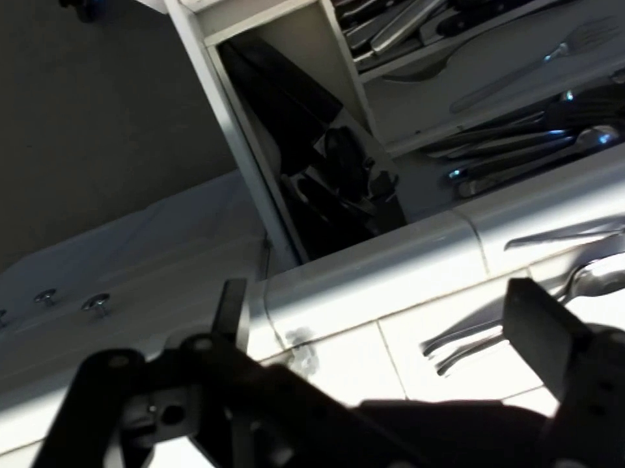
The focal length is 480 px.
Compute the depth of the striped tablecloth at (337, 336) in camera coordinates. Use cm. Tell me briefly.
This image doesn't seem to have a striped tablecloth in it.
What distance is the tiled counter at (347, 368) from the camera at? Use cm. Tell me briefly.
36.2 centimetres or so.
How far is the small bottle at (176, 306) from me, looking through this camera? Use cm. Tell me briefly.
I'd need a view that shows the small bottle, and this one doesn't.
